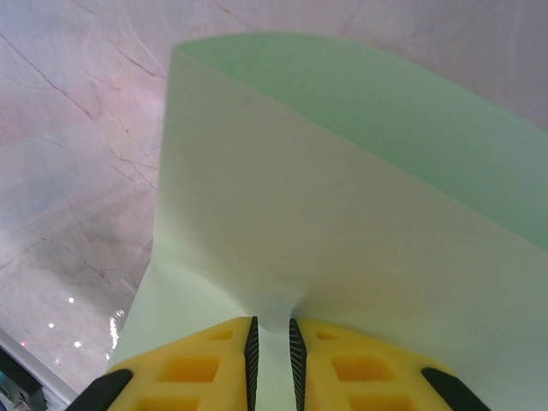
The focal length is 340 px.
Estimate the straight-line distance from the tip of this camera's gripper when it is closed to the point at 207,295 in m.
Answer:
0.025

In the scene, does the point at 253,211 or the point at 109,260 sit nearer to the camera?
the point at 253,211

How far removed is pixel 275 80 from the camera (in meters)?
0.063

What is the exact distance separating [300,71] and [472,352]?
0.212 feet

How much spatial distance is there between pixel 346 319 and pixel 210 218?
4.2cm

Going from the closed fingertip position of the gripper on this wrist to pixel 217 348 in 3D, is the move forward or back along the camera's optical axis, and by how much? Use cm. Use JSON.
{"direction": "back", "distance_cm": 2.2}

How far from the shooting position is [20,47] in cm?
9.3

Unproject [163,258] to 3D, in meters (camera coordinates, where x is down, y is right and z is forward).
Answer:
(0.016, -0.034, 0.107)

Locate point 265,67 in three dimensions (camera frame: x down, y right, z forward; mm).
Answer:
(-26, -1, 63)

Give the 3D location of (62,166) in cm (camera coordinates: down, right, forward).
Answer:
(-1.3, -6.9, 11.0)

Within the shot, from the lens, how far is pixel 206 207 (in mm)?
87

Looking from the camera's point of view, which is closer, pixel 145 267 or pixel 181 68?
pixel 181 68

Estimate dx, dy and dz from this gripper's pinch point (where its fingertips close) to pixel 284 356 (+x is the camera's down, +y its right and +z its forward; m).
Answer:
(0.009, 0.003, 0.007)

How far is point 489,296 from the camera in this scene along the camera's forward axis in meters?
0.061

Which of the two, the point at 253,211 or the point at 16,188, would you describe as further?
the point at 16,188

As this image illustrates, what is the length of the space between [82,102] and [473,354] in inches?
4.39

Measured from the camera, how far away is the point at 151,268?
0.113m

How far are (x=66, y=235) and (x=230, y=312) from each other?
0.076m

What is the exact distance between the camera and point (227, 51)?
65 millimetres

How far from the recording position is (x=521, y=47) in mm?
45

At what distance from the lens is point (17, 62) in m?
0.096

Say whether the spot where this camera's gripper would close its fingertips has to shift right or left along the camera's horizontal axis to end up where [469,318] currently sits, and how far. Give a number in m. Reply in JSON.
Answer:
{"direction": "right", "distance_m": 0.037}

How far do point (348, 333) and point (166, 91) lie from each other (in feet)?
0.227

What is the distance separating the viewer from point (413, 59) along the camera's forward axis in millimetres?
51

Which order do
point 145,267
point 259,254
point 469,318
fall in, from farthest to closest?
1. point 145,267
2. point 259,254
3. point 469,318

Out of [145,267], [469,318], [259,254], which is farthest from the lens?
[145,267]

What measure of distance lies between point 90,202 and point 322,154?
8.5 cm
